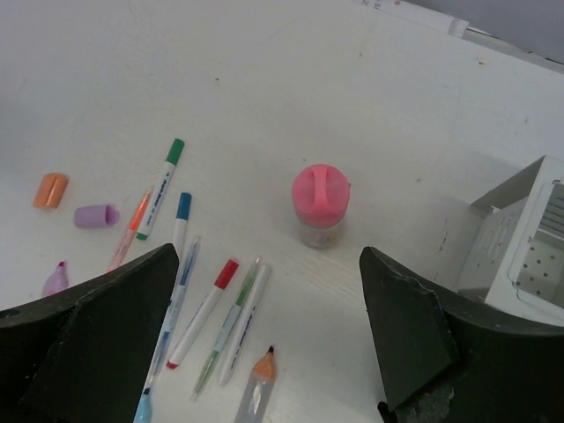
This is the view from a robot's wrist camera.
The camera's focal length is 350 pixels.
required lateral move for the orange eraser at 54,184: Left.
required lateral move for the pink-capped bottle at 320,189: Right.
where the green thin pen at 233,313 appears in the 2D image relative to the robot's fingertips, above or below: Below.
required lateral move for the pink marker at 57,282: Left.
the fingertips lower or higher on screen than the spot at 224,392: Higher.
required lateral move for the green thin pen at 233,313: Left.
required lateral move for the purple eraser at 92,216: Left.
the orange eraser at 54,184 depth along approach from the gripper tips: 0.201 m.
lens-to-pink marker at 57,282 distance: 0.378 m.
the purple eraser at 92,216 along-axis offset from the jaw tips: 0.159 m.
